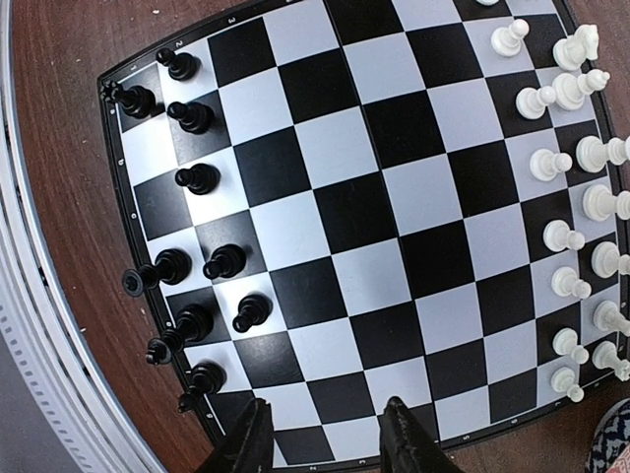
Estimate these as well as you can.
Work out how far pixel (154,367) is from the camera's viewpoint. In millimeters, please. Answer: Estimated at 196 mm.
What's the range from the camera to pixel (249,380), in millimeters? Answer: That's 170 mm.
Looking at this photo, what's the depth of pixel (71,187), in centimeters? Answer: It's about 19 cm away.
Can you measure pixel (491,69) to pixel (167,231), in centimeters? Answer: I'd say 18 cm.
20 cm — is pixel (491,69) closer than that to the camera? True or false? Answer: True.
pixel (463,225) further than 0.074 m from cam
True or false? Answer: True.
